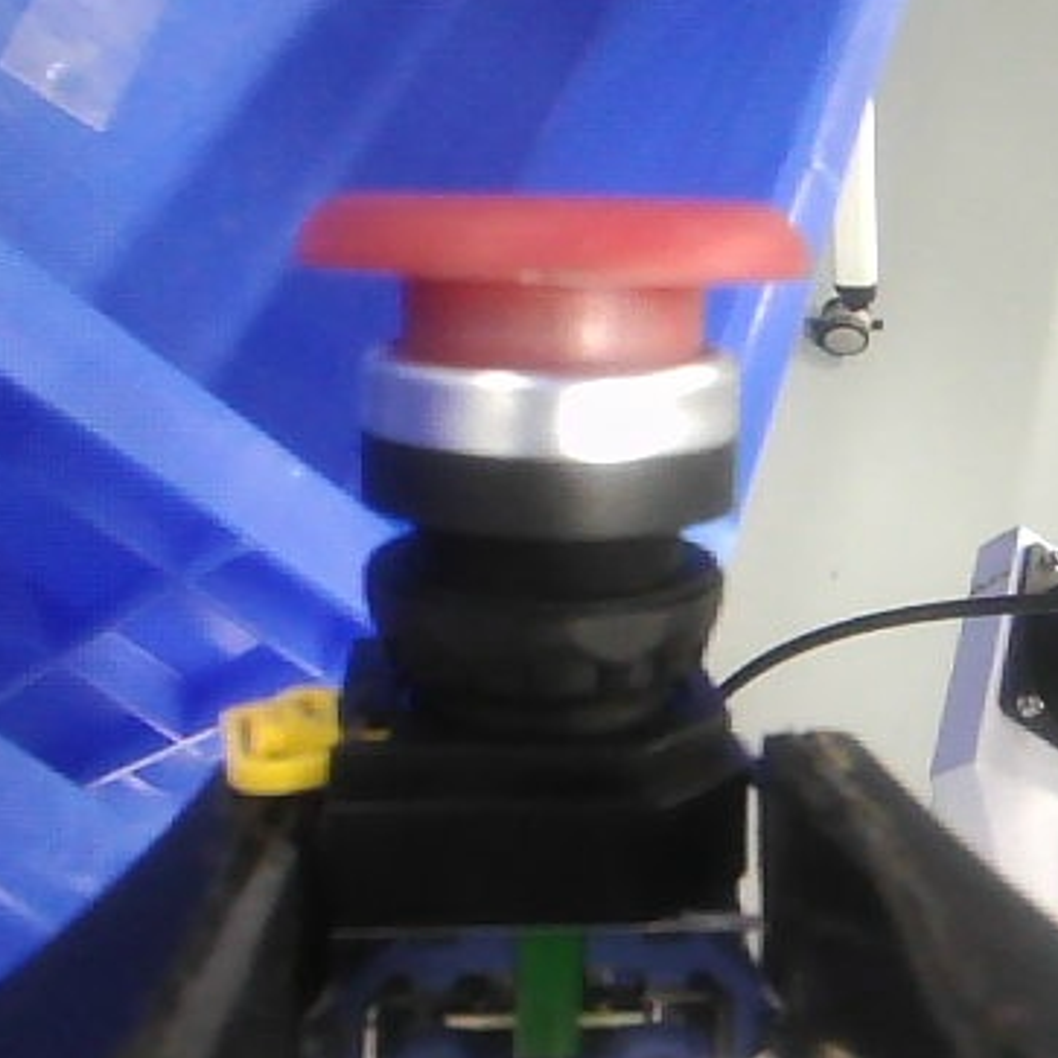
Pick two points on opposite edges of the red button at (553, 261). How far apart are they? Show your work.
Physical size ≈ 1.2 cm
Edges: (553, 196), (553, 371)
Size in the image = 371 - 196 = 175 px
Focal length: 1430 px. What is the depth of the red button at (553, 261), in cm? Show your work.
Depth = focal length · physical size / size in the image = 1430 · 1.2 / 175 = 9.8 cm
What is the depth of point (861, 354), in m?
1.645
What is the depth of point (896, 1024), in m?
0.085
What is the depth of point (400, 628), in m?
0.108
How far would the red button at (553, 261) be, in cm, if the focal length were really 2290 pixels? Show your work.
Depth = focal length · physical size / size in the image = 2290 · 1.2 / 175 = 15.7 cm
